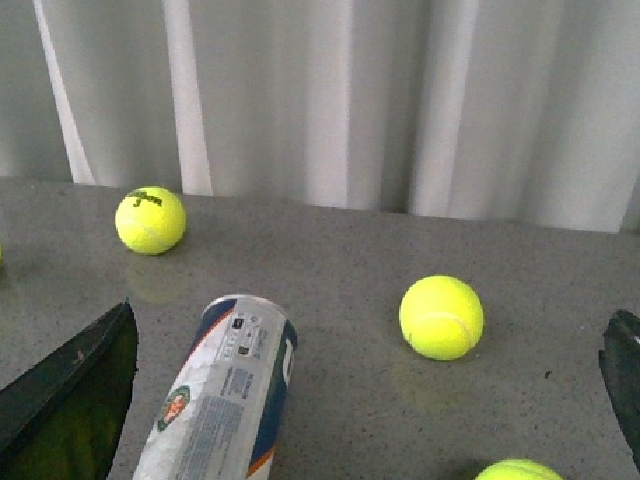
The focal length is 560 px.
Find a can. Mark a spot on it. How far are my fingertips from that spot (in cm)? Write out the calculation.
Where the fingertips would meet: pixel (358, 322), depth: about 10.0 cm
Can: pixel (206, 459), depth: about 30.1 cm
Forward = object depth - fingertip depth = 30.1 - 10.0 = 20.1 cm
Right of the fingertips: about -6.6 cm
Down from the fingertips: about 12.0 cm
Distance = sqrt(forward^2 + right^2 + down^2) = sqrt(20.1^2 + (-6.6)^2 + 12.0^2) = 24.3 cm
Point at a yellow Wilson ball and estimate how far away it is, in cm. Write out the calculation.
Location: (440, 315)
Opposite edges: (411, 287), (471, 347)
Size in the image = sqrt((471 - 411)^2 + (347 - 287)^2) = 85 px
Real size: about 6.5 cm
Distance from the camera = focal length * real size / size in the image = 560 * 6.5 / 85 = 42.8 cm
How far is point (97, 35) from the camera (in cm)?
61.5
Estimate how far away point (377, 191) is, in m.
0.682
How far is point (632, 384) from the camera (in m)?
0.091
